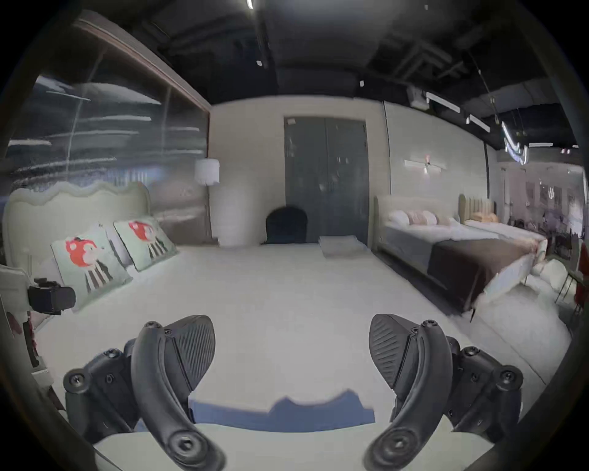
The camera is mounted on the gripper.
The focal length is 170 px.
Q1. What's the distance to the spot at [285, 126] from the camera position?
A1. Looks like 2554 mm.

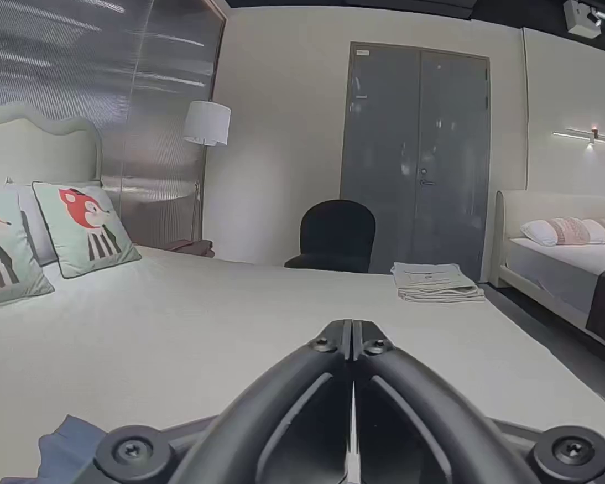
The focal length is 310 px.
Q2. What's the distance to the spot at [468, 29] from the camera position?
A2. Looks like 2354 mm.

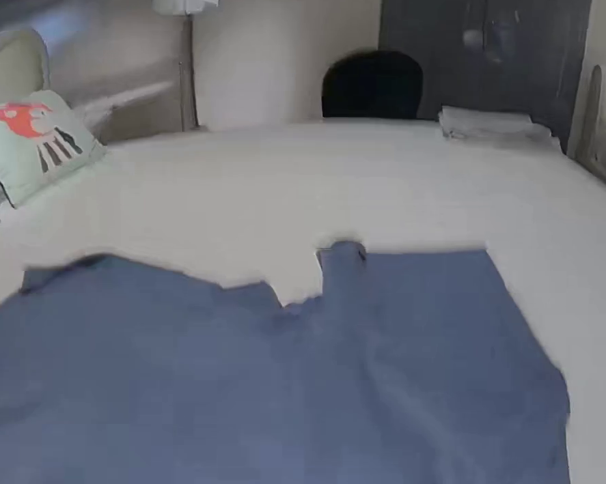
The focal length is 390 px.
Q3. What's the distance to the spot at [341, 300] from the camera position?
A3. Looks like 319 mm.

